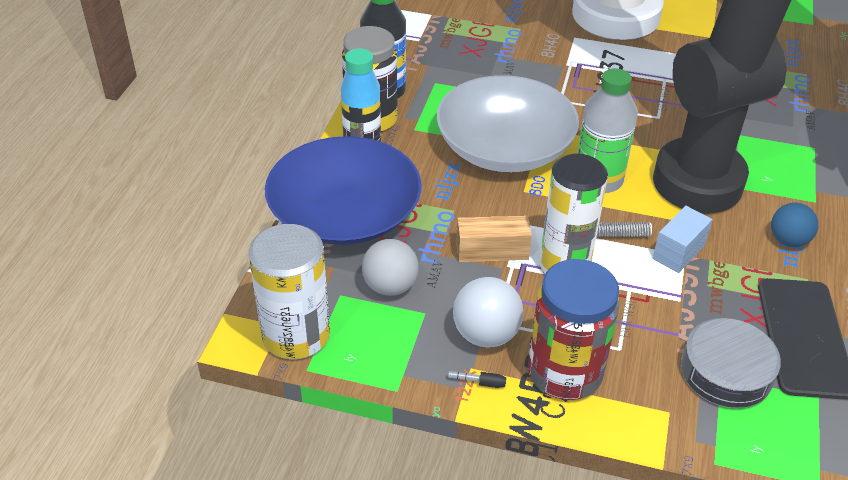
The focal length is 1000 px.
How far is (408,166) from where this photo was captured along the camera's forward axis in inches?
42.93

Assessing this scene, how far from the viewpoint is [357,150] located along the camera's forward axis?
1121mm

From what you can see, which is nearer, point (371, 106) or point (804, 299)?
point (804, 299)

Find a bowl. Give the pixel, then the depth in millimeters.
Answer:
[507,122], 1201 millimeters

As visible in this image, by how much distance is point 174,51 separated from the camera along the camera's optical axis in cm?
281.2

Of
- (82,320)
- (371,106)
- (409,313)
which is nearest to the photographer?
(409,313)

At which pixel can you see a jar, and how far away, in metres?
[573, 329], 0.841 metres

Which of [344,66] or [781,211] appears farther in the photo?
[344,66]

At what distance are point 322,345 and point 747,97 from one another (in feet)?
1.609

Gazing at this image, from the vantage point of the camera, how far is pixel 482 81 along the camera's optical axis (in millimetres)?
1199

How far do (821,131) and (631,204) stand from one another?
0.931 ft

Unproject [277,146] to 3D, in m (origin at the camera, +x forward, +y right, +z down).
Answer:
(2.519, -0.371, -0.237)

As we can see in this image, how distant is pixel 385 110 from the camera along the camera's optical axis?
1.165 m

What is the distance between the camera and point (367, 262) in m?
0.975

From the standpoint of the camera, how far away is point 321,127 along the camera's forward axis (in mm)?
2576

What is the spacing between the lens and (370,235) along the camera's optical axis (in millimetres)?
1007

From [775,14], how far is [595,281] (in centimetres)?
31.4

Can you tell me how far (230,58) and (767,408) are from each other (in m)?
2.170

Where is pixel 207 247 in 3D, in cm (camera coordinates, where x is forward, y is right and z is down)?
(226.0, -49.2, 1.7)
